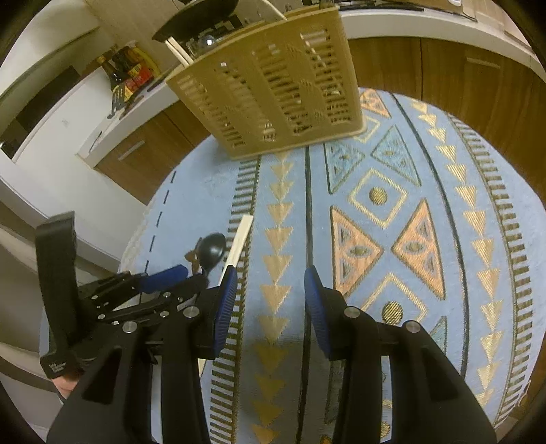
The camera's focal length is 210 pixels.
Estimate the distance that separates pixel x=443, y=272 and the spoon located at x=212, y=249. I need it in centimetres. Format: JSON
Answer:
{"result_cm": 21.7}
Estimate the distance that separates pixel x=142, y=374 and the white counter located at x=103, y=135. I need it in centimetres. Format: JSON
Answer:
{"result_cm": 71.9}
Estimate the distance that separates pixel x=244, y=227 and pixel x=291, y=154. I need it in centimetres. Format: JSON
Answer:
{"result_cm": 10.1}
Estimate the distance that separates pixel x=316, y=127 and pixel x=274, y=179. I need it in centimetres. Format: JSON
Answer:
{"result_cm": 7.5}
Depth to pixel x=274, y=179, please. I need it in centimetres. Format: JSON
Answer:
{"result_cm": 22.9}
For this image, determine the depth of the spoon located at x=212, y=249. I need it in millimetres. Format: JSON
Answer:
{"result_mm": 213}
